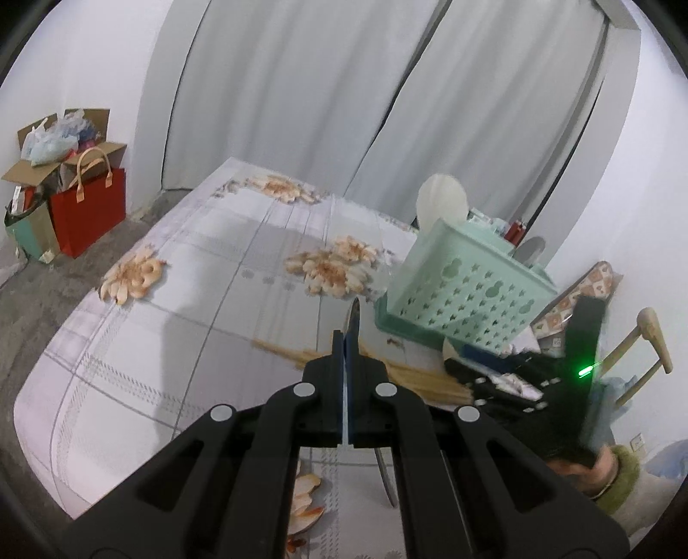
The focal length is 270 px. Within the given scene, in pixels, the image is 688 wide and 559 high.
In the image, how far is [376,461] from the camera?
16.8 cm

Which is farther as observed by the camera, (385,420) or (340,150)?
(340,150)

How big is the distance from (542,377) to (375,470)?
16.6cm

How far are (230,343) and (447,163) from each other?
1.28 meters

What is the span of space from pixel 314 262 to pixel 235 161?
1.197 ft

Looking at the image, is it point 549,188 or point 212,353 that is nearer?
point 212,353

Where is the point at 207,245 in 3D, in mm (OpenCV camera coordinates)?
(-165, -33, 283)

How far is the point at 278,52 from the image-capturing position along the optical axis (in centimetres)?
79.5

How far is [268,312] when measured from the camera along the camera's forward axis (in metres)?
0.25

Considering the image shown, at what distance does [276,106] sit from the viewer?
95.9cm

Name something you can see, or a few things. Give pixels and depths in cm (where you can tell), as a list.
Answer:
- metal spoon (354, 316)
- red bag (88, 215)
- wooden chair (651, 336)
- flowered tablecloth (193, 301): 21.7 cm

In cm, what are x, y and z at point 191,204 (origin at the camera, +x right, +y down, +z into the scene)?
(-23.0, -10.2, 33.6)

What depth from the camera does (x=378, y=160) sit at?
109.9 cm

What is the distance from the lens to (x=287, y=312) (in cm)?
25.8

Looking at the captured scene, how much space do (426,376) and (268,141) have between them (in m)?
1.16

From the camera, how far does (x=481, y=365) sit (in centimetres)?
25.9

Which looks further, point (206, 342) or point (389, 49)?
point (389, 49)

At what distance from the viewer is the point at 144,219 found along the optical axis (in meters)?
0.90
